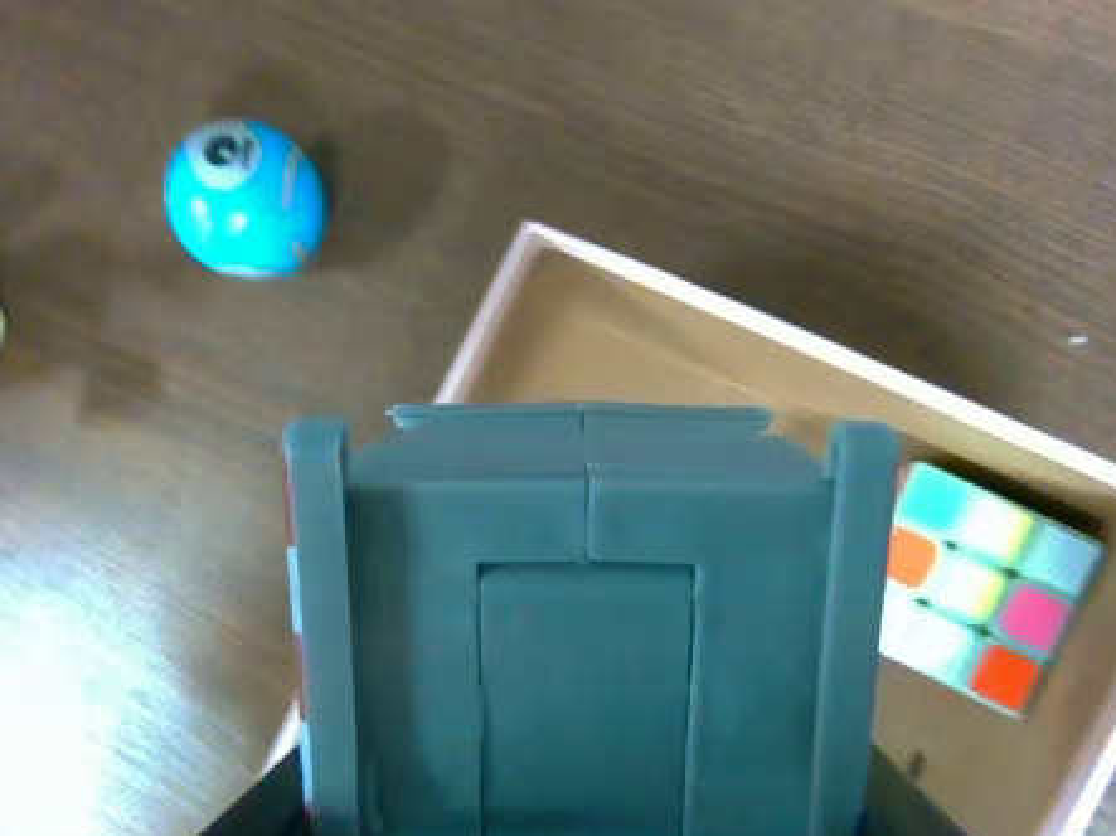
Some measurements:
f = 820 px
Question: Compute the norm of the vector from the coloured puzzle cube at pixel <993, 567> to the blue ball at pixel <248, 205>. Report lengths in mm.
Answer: Just about 281 millimetres.

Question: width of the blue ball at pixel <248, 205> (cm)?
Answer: 5.8 centimetres

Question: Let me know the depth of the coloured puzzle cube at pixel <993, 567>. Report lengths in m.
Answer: Estimated at 0.235 metres.

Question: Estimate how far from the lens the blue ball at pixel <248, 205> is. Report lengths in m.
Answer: Roughly 0.303 metres from the viewpoint.

